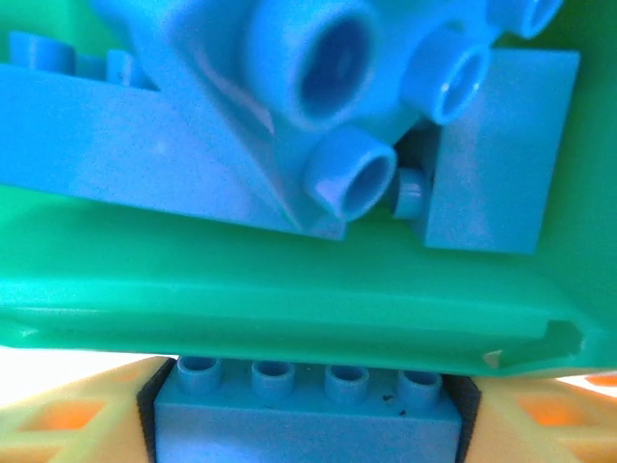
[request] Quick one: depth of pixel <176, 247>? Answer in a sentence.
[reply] The camera is 62 mm from pixel <176, 247>.
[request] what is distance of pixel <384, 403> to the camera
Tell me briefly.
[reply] 79 mm, roughly.
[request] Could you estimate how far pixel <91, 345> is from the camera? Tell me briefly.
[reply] Maybe 64 mm.
